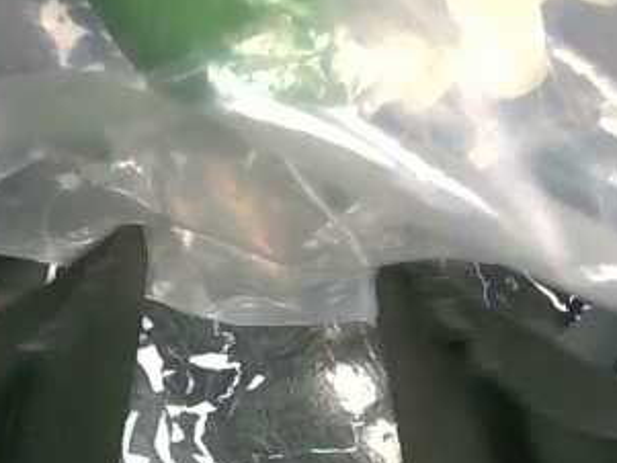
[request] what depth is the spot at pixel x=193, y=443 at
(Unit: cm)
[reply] 24 cm.
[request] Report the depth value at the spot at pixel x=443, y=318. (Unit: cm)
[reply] 11 cm.
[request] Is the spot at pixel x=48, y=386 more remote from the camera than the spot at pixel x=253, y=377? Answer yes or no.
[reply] No.
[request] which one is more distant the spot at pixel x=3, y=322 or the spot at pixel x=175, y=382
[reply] The spot at pixel x=175, y=382.
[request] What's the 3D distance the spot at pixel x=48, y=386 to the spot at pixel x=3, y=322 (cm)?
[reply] 2 cm.
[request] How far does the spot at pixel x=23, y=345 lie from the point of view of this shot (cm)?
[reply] 9 cm.
